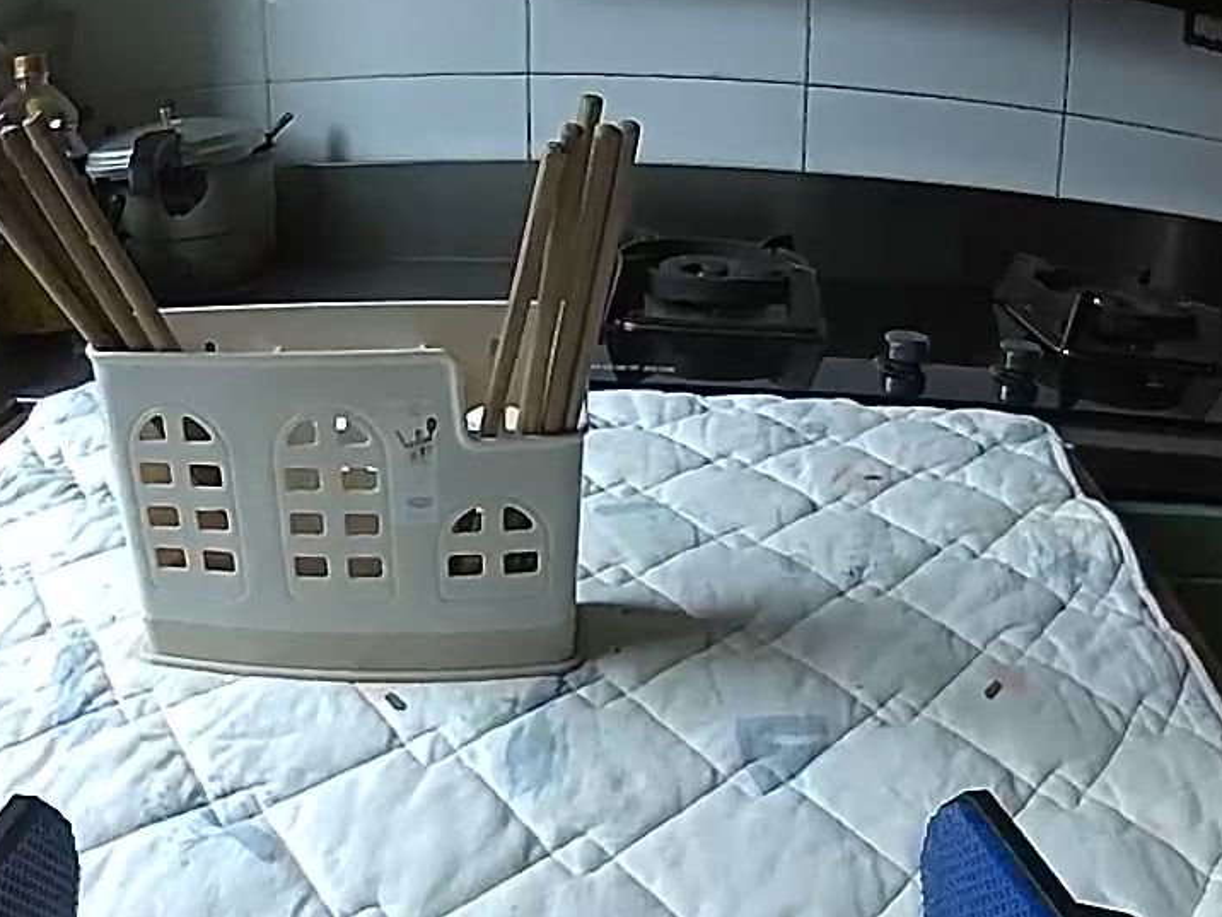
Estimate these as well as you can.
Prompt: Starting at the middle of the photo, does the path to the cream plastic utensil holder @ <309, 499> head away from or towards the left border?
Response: towards

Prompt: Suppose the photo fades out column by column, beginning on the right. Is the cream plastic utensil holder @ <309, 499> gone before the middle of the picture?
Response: no

